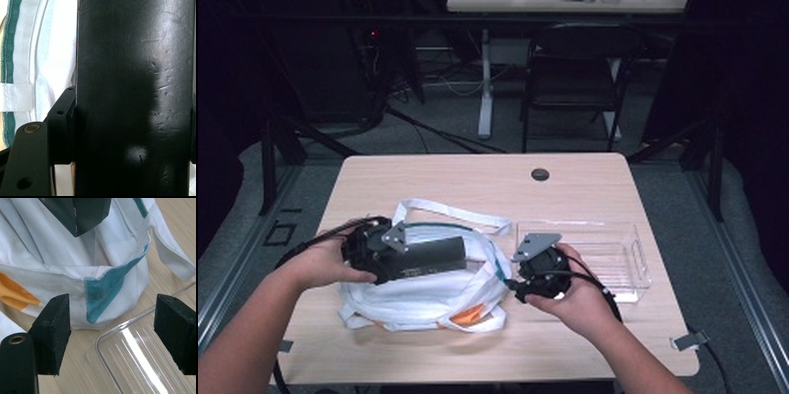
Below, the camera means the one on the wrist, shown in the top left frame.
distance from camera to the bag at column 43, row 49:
18.5cm
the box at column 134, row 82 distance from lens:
7.9cm
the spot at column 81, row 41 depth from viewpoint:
8.3cm
